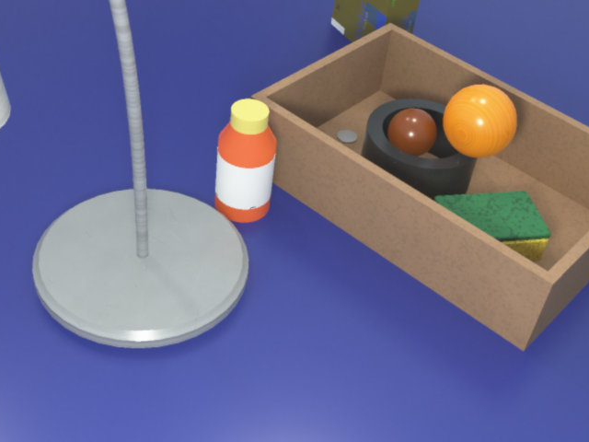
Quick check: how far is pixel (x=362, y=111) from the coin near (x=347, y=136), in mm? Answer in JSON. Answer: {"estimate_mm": 49}
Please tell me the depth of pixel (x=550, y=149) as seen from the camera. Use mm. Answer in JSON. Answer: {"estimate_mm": 808}
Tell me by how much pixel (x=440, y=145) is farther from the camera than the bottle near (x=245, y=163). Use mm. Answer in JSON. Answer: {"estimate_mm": 125}
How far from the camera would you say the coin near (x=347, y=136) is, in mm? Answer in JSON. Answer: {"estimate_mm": 850}
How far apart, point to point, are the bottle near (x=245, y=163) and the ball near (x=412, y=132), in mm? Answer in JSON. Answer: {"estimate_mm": 151}
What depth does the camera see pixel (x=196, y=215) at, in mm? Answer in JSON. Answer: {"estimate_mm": 728}
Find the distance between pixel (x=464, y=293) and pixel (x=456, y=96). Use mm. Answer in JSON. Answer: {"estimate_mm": 171}
